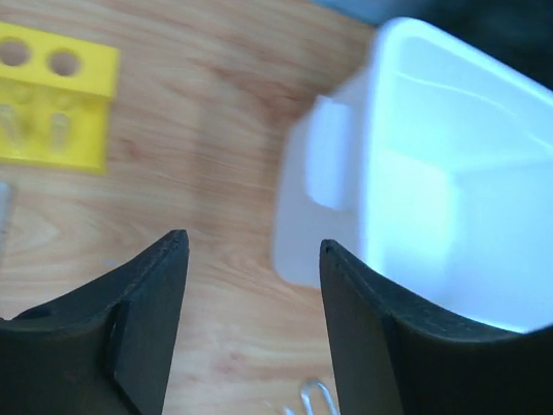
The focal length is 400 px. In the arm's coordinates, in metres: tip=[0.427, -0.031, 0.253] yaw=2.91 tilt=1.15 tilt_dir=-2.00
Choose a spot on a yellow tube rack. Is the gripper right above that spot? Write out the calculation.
Yellow tube rack: pixel (10, 95)
Going straight down, the gripper lands at: (145, 268)
Gap right in the picture: about -0.126 m
Gap up in the picture: about 0.133 m
Picture right, in the arm's axes = (cos(yaw), sin(yaw)) = (cos(2.91), sin(2.91)) = (-0.973, 0.230)
Picture up, in the arm's axes = (-sin(yaw), cos(yaw)) = (-0.230, -0.973)
Move = gap right * picture right + gap up * picture up = -0.126 * (-0.973, 0.230) + 0.133 * (-0.230, -0.973) = (0.092, -0.158) m
Target = tip + move = (0.427, -0.031) + (0.092, -0.158) = (0.519, -0.189) m
Length of the move = sqrt(0.092^2 + (-0.158)^2) = 0.183 m
Lined up (within 0.02 m)? 0.183 >= 0.02, so no
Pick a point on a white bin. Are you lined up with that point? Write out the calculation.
White bin: pixel (301, 242)
Going straight down, the gripper lands at: (145, 268)
Gap right in the picture: about 0.124 m
Gap up in the picture: about 0.026 m
Picture right, in the arm's axes = (cos(yaw), sin(yaw)) = (cos(2.91), sin(2.91)) = (-0.973, 0.230)
Picture up, in the arm's axes = (-sin(yaw), cos(yaw)) = (-0.230, -0.973)
Move = gap right * picture right + gap up * picture up = 0.124 * (-0.973, 0.230) + 0.026 * (-0.230, -0.973) = (-0.127, 0.003) m
Target = tip + move = (0.427, -0.031) + (-0.127, 0.003) = (0.300, -0.028) m
Length of the move = sqrt((-0.127)^2 + 0.003^2) = 0.127 m
Lined up (within 0.02 m)? 0.127 >= 0.02, so no
